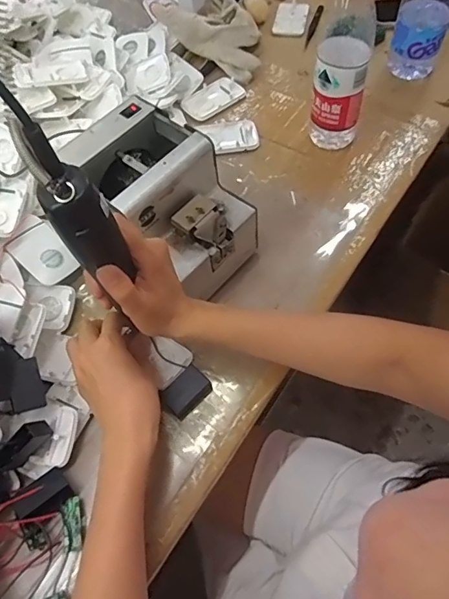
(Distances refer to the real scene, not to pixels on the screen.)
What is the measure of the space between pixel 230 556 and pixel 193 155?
502 mm

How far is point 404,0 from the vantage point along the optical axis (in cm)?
66.1

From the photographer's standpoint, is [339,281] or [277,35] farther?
[277,35]

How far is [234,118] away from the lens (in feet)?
2.325

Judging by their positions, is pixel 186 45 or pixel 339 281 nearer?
pixel 339 281

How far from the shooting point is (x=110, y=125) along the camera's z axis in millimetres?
500

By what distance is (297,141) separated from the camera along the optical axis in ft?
2.187

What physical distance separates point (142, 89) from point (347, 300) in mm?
623

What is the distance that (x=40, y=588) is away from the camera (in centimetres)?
40.9

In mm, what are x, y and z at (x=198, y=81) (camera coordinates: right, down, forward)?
(-41, -342, 729)

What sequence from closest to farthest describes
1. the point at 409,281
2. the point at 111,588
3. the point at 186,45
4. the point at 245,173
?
the point at 111,588 → the point at 245,173 → the point at 186,45 → the point at 409,281

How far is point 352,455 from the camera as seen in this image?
2.191 ft

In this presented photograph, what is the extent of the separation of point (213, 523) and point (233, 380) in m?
0.254

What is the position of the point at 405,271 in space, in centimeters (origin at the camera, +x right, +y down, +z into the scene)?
(39.6, -6.2, 101.6)

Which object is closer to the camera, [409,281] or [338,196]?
[338,196]

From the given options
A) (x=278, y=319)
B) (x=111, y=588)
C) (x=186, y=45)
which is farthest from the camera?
(x=186, y=45)

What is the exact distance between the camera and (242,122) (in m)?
0.685

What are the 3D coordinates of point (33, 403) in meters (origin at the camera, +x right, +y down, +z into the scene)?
(-0.180, 0.099, 0.438)

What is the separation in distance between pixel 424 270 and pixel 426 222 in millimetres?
335

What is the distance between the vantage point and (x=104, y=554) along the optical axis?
362mm

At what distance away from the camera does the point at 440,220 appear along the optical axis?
1245mm

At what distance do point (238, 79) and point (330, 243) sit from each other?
33.8 cm

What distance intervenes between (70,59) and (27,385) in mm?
490
